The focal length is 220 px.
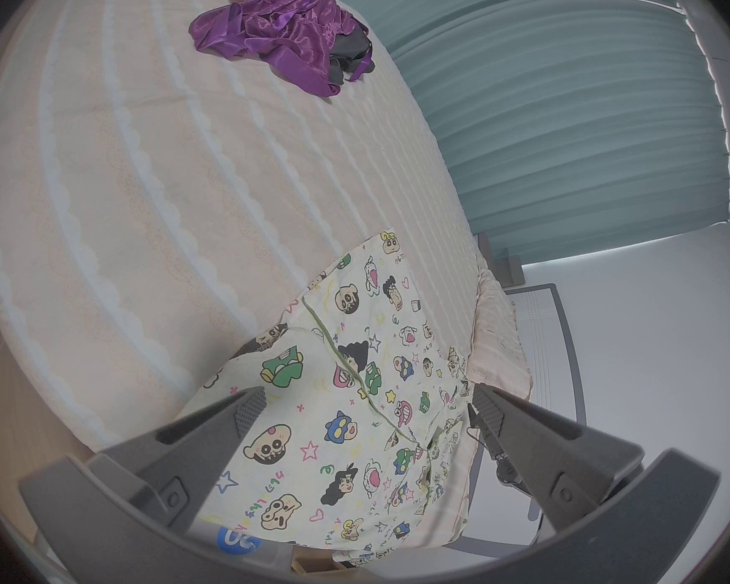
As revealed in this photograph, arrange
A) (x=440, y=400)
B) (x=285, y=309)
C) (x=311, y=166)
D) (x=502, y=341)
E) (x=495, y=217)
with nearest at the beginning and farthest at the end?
(x=285, y=309) → (x=311, y=166) → (x=440, y=400) → (x=502, y=341) → (x=495, y=217)

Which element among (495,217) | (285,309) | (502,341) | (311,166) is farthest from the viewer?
(495,217)

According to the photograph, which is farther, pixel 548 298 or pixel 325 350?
pixel 548 298

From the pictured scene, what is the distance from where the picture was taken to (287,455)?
0.18 m

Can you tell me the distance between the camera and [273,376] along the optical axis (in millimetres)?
191

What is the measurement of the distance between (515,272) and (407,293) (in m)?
1.45

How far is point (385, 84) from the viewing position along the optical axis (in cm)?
58.4

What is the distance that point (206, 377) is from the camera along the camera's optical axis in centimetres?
14.7

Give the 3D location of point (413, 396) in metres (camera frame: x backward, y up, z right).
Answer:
(-0.378, -0.194, 0.089)

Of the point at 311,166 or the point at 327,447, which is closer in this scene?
the point at 327,447

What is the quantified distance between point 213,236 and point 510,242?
6.129 ft

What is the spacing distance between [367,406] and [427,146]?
0.99 m

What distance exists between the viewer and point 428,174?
0.70 m

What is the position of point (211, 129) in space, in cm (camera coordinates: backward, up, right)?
(-16.2, 16.7, -16.1)

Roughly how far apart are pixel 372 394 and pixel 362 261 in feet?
0.63

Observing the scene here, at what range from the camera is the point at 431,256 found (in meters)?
0.57

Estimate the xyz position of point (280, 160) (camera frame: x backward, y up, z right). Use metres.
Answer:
(-0.231, 0.160, -0.104)

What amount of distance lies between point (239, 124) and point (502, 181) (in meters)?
1.54

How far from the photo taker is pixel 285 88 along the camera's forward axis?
24.2 centimetres

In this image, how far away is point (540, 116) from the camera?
0.81 m

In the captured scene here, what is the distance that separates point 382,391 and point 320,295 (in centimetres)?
17.6

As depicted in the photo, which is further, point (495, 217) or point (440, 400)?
point (495, 217)

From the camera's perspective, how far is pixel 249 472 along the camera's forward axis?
0.15m
